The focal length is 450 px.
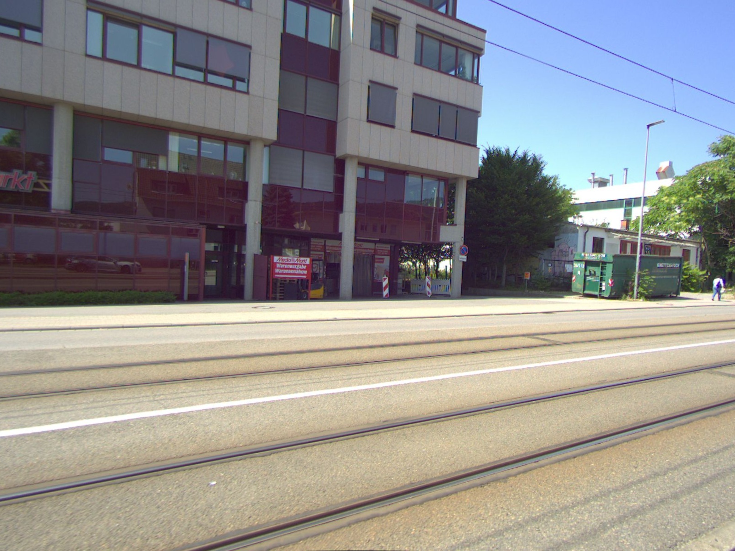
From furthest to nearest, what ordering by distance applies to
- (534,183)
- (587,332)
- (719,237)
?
(719,237) > (534,183) > (587,332)

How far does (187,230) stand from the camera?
1839 cm

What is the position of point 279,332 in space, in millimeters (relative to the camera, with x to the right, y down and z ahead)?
(-1793, 1107, 9120)

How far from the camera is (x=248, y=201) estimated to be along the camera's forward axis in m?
20.7

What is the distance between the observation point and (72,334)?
8.24 metres

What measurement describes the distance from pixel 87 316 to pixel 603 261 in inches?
958

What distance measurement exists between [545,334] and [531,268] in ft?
87.6

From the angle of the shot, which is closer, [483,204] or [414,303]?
[414,303]

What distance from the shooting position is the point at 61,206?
55.9ft

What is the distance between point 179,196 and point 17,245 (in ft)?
20.6

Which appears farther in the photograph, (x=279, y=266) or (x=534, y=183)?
(x=534, y=183)

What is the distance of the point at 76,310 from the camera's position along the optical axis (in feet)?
38.0

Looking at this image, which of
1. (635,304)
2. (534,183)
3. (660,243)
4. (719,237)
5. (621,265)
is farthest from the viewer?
(719,237)

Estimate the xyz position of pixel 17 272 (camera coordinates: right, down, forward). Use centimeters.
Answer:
(-1208, -10, 1545)

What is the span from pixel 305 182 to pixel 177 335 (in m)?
15.3

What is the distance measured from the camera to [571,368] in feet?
20.2

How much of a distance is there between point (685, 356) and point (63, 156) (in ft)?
65.6

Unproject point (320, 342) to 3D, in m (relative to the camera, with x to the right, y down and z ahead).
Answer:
(-0.78, 1.07, 7.44)

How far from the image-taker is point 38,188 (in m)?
17.3

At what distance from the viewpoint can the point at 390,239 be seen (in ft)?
98.9

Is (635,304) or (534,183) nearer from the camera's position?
(635,304)

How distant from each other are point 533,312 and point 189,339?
11.1 metres

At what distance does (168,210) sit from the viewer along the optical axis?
19.7 metres
